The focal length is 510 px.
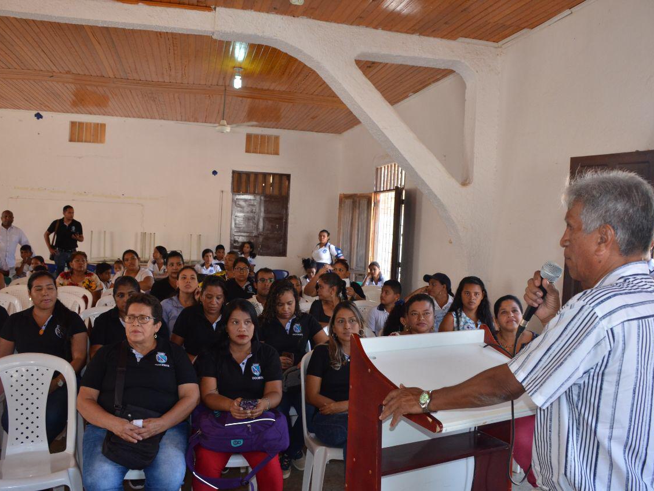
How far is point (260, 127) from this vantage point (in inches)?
430

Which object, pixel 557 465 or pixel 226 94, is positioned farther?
pixel 226 94

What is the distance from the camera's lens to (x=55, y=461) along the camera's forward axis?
94.5 inches

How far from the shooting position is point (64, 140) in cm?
1034

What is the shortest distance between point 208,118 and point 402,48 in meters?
6.10

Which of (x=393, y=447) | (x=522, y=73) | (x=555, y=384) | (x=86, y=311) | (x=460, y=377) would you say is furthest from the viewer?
(x=522, y=73)

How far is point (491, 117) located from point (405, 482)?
4258mm

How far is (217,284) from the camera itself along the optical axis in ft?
12.1

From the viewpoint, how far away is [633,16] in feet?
12.3

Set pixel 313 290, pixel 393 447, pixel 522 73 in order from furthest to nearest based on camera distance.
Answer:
pixel 313 290 → pixel 522 73 → pixel 393 447

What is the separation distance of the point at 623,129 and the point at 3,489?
14.4 ft

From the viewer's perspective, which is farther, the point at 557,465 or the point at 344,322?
the point at 344,322

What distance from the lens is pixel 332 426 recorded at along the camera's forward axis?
8.66ft

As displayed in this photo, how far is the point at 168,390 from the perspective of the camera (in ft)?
8.45

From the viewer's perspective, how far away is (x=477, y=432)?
2193 mm

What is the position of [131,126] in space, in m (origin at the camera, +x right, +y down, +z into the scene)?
(-4.02, -2.45, 10.57)

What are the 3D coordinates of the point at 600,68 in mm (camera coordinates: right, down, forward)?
(2188, -1414, 4060)

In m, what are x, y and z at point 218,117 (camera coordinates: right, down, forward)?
(-2.12, -2.51, 10.07)

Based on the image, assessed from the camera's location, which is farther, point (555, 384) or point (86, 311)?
point (86, 311)

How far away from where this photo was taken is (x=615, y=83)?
12.8 ft

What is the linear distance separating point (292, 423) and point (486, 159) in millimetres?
3477

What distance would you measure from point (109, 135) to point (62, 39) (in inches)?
191

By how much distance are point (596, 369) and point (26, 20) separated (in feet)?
20.1
